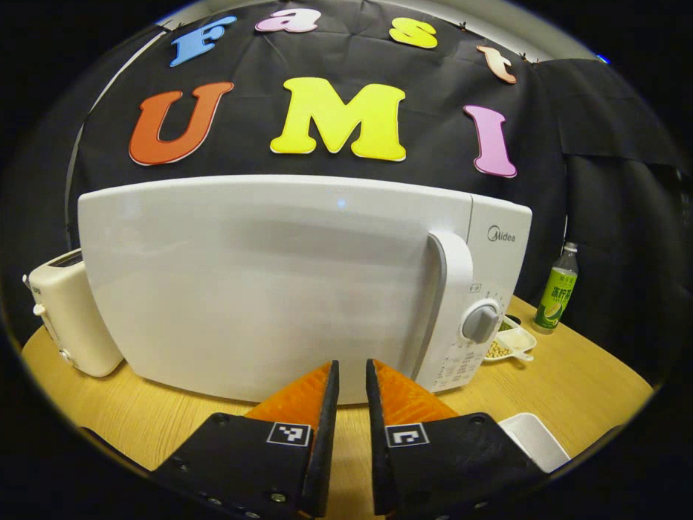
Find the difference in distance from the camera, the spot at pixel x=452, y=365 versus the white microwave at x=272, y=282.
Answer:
4.8cm.
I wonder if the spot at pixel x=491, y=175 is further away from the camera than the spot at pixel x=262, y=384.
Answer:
Yes.
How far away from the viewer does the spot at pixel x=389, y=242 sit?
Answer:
15.0cm.
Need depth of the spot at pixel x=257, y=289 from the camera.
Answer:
15.0cm.
